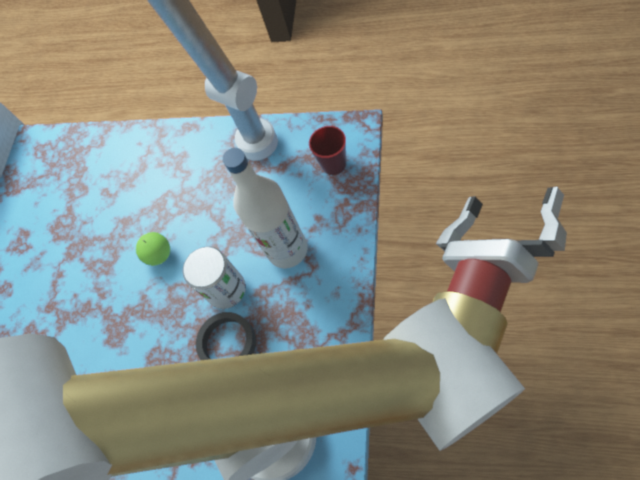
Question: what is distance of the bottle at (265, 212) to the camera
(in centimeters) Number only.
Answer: 80.4

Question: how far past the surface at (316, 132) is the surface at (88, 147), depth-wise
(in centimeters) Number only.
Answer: 18.0

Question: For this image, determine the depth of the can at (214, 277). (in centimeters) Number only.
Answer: 87.2

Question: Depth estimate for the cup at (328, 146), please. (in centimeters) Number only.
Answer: 103.6

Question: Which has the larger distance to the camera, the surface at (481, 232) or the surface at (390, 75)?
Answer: surface at (390, 75)

